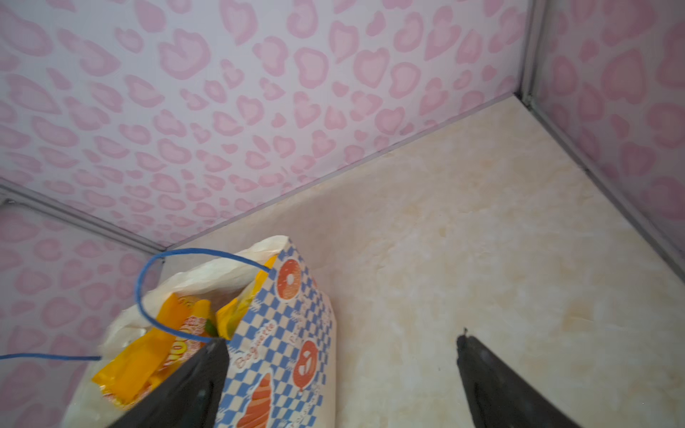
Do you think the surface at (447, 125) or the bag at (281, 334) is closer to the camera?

The bag at (281, 334).

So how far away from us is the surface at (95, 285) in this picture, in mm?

Around 704 mm.

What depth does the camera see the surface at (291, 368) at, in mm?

Around 289 mm.

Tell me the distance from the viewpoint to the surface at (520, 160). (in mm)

Around 457 mm.

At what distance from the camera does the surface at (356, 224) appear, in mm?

Around 551 mm.

